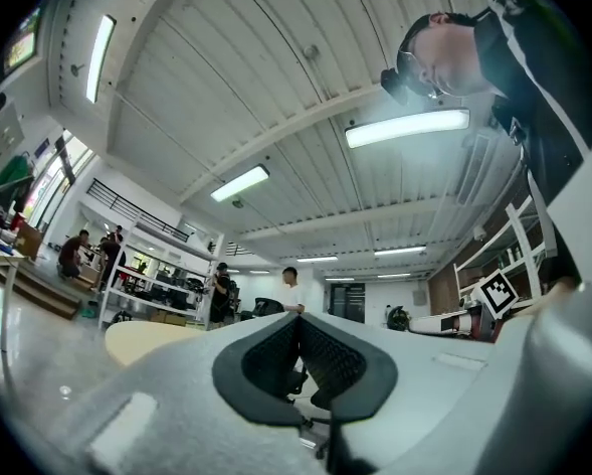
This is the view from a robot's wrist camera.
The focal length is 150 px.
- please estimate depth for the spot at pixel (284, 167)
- Its depth is about 2.03 metres.
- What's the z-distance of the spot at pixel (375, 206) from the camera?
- It's 2.50 metres away.
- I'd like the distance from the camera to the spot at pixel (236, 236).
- Maybe 4.01 metres.
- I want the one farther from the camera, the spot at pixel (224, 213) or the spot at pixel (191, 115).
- The spot at pixel (224, 213) is the more distant one.
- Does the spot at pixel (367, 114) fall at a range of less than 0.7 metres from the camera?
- No.
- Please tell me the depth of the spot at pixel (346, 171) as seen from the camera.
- Close to 1.95 metres.
